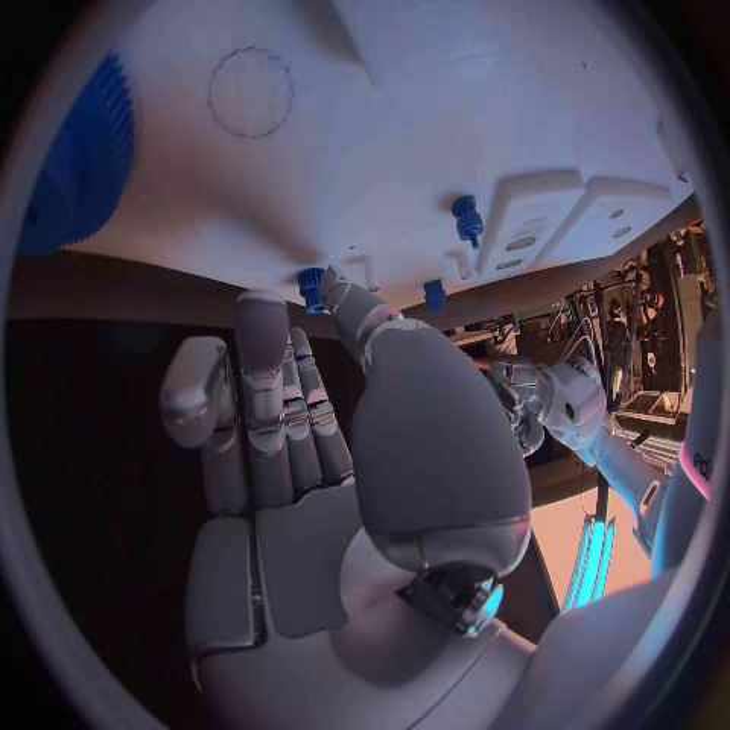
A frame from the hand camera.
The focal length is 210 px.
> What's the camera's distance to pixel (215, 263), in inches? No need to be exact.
4 in
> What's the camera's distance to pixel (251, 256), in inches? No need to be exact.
4 in
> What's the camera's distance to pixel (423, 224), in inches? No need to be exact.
4 in
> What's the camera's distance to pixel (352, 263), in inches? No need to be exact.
5 in
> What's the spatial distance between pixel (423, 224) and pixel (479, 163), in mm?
43 mm
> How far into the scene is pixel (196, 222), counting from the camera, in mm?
62 mm
